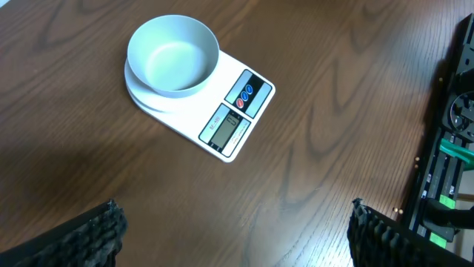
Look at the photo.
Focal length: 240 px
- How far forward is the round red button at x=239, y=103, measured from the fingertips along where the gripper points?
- The round red button at x=239, y=103: 29.0 centimeters.
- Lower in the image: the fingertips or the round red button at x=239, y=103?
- In the image, the fingertips appear lower than the round red button at x=239, y=103.
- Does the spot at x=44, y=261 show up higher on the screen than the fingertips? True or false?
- False.
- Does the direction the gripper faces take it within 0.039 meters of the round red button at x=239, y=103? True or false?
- False
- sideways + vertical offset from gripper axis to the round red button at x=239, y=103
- Move 0.1 centimeters to the right and 5.2 centimeters down.
